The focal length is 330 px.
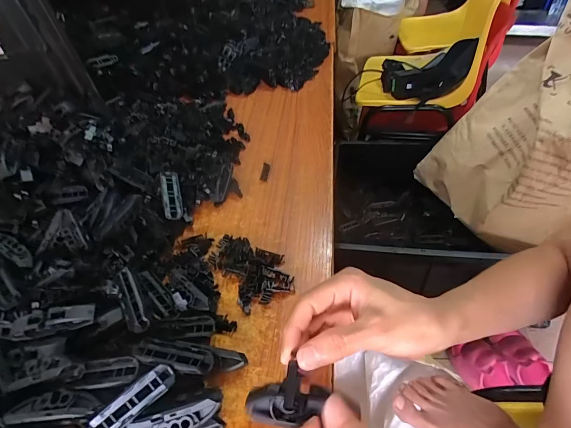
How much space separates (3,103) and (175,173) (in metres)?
0.332

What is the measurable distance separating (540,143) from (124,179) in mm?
728

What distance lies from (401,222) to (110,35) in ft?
2.832

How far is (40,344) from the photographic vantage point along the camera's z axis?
30.6 cm

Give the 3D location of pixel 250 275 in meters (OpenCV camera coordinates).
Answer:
(-0.038, 0.066, 0.363)

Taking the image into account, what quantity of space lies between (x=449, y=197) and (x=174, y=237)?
70.5 centimetres

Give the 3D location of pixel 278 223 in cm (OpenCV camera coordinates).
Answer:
(-0.8, 1.2, 42.6)

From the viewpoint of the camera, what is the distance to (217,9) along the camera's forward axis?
99.2 centimetres

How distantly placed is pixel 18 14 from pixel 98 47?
0.347m

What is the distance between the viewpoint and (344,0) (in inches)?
48.93

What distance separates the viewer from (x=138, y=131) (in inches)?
19.60

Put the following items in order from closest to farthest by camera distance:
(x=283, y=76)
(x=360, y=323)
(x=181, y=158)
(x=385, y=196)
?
(x=360, y=323)
(x=181, y=158)
(x=283, y=76)
(x=385, y=196)

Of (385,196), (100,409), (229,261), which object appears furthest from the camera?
(385,196)

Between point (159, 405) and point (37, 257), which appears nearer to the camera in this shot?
point (159, 405)

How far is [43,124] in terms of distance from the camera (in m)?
0.484

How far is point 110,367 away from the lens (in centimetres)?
28.9

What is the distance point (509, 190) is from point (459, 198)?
0.135 meters

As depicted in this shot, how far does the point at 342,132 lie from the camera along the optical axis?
151.1cm

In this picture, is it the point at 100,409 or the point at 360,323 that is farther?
the point at 100,409

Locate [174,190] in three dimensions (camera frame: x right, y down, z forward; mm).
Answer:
(-140, -31, 433)

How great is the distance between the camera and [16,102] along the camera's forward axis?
532 mm

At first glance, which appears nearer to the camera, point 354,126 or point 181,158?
point 181,158

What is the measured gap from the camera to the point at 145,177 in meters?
0.457
